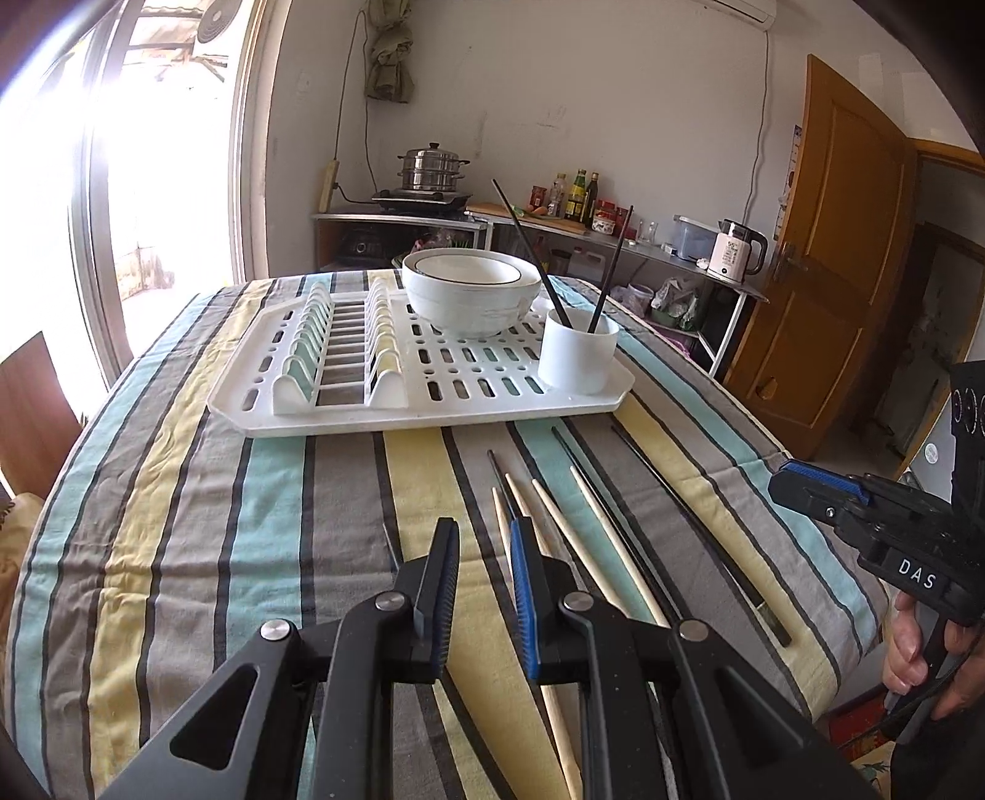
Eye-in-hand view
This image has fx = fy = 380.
Using a camera frame where z increases straight out from the lens, is the z value of the white holder cup smaller than that of the white kettle?
(A) yes
(B) no
A
If a sorter got both items wrong, which would it have put in the 'small' bin: the white holder cup or the white kettle?
(A) the white kettle
(B) the white holder cup
A
Cutting a strip off one side of this photo to lose the white holder cup but keep the white kettle, which side should I cut, right or left?
(A) left
(B) right
A
Moving sideways at a steady speed, the white dish rack at (323,362) would exit the picture slowest by heading which way, right or left?
(A) right
(B) left
A
If this photo were printed as a transparency, would the white kettle appear on the right or left when viewed face-up?
(A) left
(B) right
B
Which would more easily pass through a narrow gap, the white kettle or the white holder cup?
(A) the white holder cup
(B) the white kettle
A
